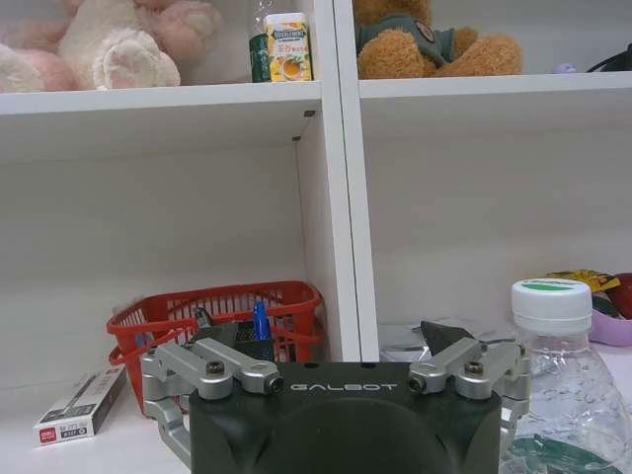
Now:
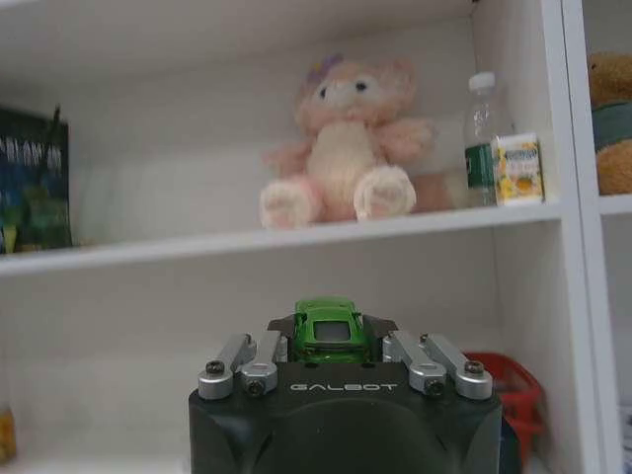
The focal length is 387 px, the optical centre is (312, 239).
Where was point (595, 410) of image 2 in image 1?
[353, 304]
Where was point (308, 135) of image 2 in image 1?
[69, 15]
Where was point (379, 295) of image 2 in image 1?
[174, 222]
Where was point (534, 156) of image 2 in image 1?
[302, 38]
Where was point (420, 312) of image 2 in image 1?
[220, 240]
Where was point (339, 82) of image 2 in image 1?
out of view
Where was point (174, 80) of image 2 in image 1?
out of view
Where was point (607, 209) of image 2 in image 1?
[366, 93]
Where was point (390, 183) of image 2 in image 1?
[130, 46]
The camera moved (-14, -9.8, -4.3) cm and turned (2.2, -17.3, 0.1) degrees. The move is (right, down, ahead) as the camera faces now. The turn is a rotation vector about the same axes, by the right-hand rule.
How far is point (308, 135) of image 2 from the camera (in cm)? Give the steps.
Same point in image 1: (69, 15)
Lens distortion: small
With the camera's turn undone = (69, 15) rotated by (-2.2, 17.3, -0.1) degrees = (212, 61)
Parallax in x = 212 - 308 = -96 px
Pixels from centre = 212 - 312 = -100 px
Depth = (focal length * move right - pixels from centre * move ahead) / parallax = (387 * (-14) - (-100) * (-4.3)) / (-96) = (-5418 - 430) / (-96) = -5848 / (-96) = 60.9 cm
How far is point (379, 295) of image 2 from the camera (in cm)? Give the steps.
Same point in image 1: (174, 222)
Lens distortion: small
With the camera's turn undone = (174, 222) rotated by (-2.2, 17.3, -0.1) degrees = (296, 238)
Parallax in x = 296 - 379 = -83 px
Pixels from centre = 296 - 312 = -16 px
Depth = (focal length * move right - pixels from centre * move ahead) / parallax = (387 * (-14) - (-16) * (-4.3)) / (-83) = (-5418 - 68.8) / (-83) = -5486.8 / (-83) = 66.1 cm
